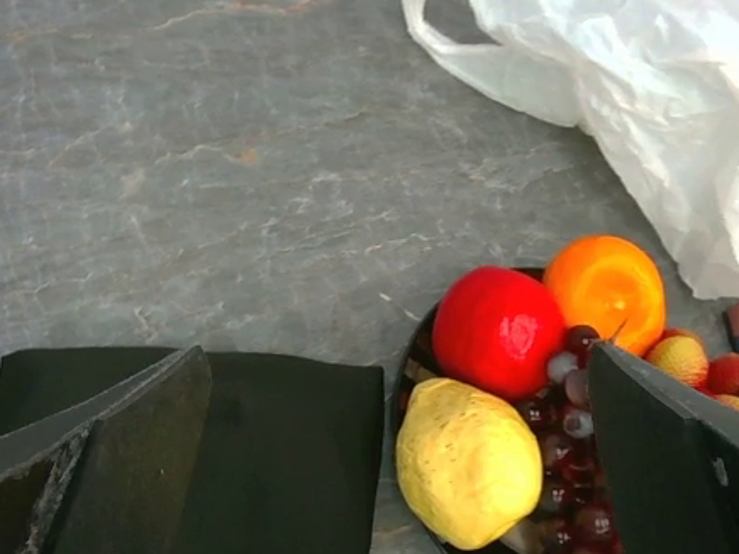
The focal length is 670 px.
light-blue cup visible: No
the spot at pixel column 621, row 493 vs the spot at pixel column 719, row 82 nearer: spot at pixel column 621, row 493
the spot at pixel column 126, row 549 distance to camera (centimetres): 10.8
